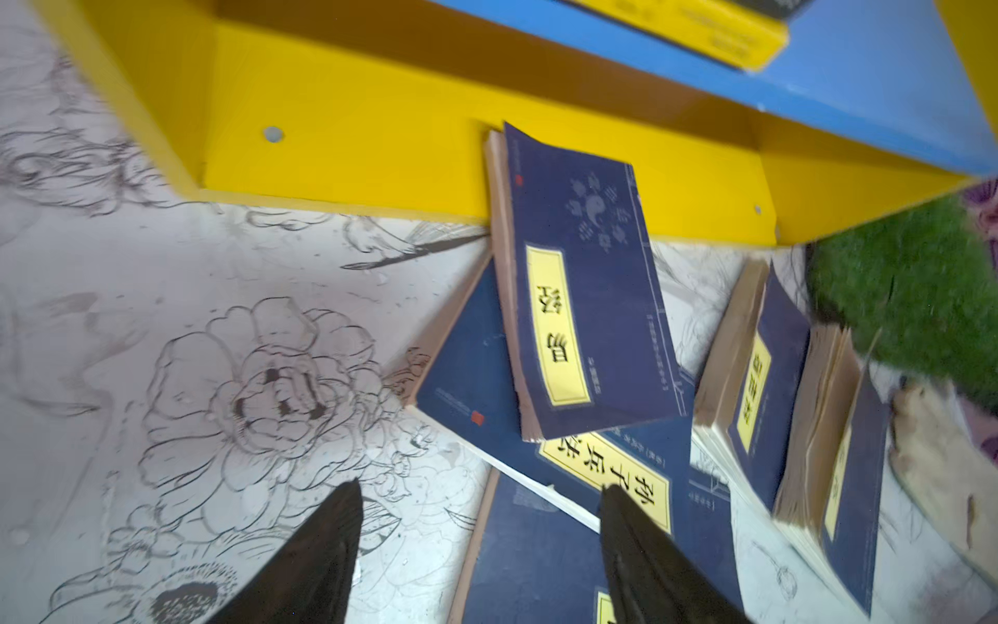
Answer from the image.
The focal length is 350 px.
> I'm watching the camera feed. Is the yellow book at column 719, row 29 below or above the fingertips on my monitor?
above
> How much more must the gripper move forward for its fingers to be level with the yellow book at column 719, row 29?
7.7 centimeters
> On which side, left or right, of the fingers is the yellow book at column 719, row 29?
right
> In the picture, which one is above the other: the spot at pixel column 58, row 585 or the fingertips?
the fingertips
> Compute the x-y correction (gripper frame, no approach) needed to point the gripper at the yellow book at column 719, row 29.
7.7 centimeters to the right, 11.2 centimeters up
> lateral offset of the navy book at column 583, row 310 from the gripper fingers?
6.5 centimeters to the right
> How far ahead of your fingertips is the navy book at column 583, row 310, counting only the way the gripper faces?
13.9 centimeters
